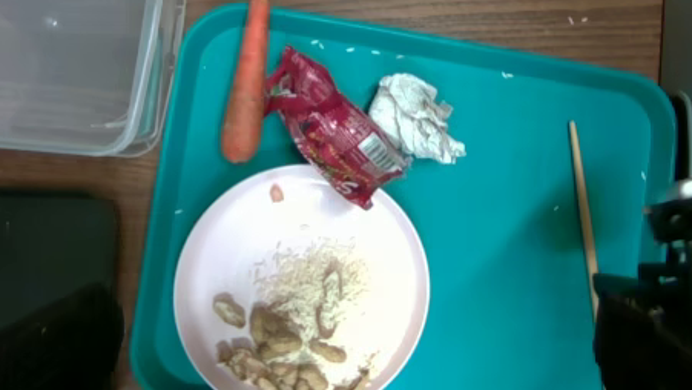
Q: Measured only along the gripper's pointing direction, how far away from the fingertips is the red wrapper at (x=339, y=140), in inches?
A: About 10 in, forward only.
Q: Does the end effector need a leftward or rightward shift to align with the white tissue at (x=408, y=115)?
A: Right for the white tissue at (x=408, y=115).
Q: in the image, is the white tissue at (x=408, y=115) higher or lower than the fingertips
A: The white tissue at (x=408, y=115) is higher in the image.
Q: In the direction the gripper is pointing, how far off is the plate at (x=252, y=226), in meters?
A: 0.24 m in the pointing direction.
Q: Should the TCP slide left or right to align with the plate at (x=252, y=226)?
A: Hmm, left.
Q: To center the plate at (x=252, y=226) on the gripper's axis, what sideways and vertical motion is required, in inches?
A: Shift 3 in left and 6 in down.
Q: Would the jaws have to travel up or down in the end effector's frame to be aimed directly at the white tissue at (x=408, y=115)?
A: It's down in the gripper's frame.
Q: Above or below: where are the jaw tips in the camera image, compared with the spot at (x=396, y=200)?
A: In the camera image, the jaw tips are below the spot at (x=396, y=200).
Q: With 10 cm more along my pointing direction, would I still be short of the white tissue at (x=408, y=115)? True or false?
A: True
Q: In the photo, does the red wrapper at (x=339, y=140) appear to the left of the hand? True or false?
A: True
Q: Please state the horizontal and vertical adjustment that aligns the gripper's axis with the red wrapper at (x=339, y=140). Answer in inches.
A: Shift 1 in left and 4 in down.
